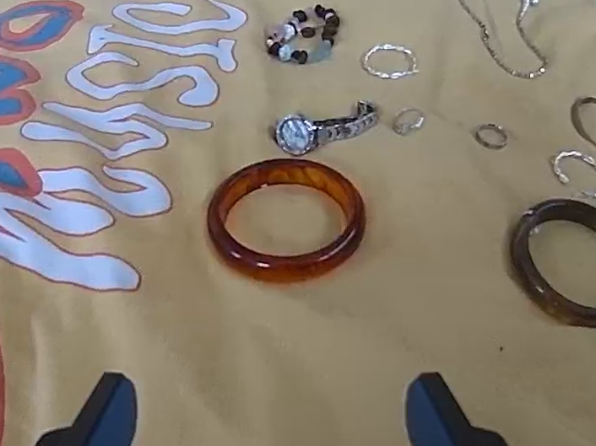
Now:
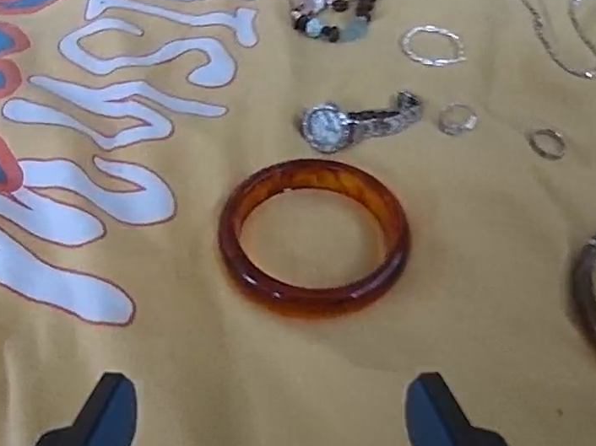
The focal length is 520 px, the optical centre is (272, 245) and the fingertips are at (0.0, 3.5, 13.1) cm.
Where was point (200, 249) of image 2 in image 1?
[193, 233]
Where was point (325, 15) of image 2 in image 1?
[295, 41]
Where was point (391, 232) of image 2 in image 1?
[350, 211]
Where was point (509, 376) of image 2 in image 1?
[455, 320]
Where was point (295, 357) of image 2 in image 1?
[272, 311]
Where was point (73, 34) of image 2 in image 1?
[78, 66]
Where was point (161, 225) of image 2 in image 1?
[160, 216]
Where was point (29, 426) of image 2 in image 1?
[55, 379]
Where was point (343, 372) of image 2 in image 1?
[311, 320]
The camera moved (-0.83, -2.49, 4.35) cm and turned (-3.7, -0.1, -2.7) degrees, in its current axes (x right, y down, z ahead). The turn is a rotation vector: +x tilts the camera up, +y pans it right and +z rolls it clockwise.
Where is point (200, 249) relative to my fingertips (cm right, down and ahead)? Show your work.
Same point in image 1: (193, 233)
Lens distortion: small
With the camera's turn undone = (193, 233) rotated by (3.7, 0.1, 2.7) degrees = (195, 196)
Shift in y = 196 - 249 = -53 px
Pixels from centre = 196 - 245 = -49 px
Depth = (focal length * move down - pixels from centre * move ahead) / shift = (520 * (-2.49) - (-49) * 4.35) / (-53) = (-1294.8 - (-213.15)) / (-53) = -1081.65 / (-53) = 20.4 cm
Right of the camera = (x - centre x) * depth / focal length = (200 - 272) * 20.4 / 520 = -2.8 cm
Down from the camera = (y - centre y) * depth / focal length = (249 - 245) * 20.4 / 520 = 0.2 cm
Offset = (right, down, depth) - fingertips = (-2.8, 0.2, 20.4) - (0.0, 3.5, 13.1) = (-2.8, -3.3, 7.3) cm
Between the fingers? no
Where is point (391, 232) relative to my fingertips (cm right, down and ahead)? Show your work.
Same point in image 1: (350, 211)
Lens distortion: small
With the camera's turn undone = (350, 211) rotated by (3.7, 0.1, 2.7) degrees = (354, 181)
Shift in y = 181 - 232 = -51 px
Pixels from centre = 181 - 245 = -64 px
Depth = (focal length * move down - pixels from centre * move ahead) / shift = (520 * (-2.49) - (-64) * 4.35) / (-51) = (-1294.8 - (-278.4)) / (-51) = -1016.4 / (-51) = 19.9 cm
Right of the camera = (x - centre x) * depth / focal length = (391 - 272) * 19.9 / 520 = 4.6 cm
Down from the camera = (y - centre y) * depth / focal length = (232 - 245) * 19.9 / 520 = -0.5 cm
Offset = (right, down, depth) - fingertips = (4.6, -0.5, 19.9) - (0.0, 3.5, 13.1) = (4.6, -4.0, 6.8) cm
Between the fingers? no
